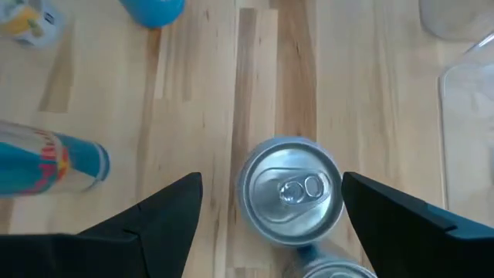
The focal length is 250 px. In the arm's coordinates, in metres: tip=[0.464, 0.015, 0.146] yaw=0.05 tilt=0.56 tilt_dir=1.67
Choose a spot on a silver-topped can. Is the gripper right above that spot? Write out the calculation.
Silver-topped can: at (291, 191)
Going straight down, the gripper lands at: (272, 184)
Gap right in the image: about 0.010 m
Gap up in the image: about -0.003 m
Image right, in the arm's axes = (cos(yaw), sin(yaw)) = (cos(0.05), sin(0.05)) = (0.999, 0.050)
Image up, in the arm's axes = (-sin(yaw), cos(yaw)) = (-0.050, 0.999)
Move = gap right * image right + gap up * image up = 0.010 * (0.999, 0.050) + (-0.003) * (-0.050, 0.999) = (0.010, -0.002) m
Goal = tip + move = (0.464, 0.015) + (0.010, -0.002) = (0.474, 0.013) m
Distance to move = sqrt(0.010^2 + (-0.002)^2) = 0.010 m
Lined up (within 0.02 m)? 0.010 < 0.02, so yes
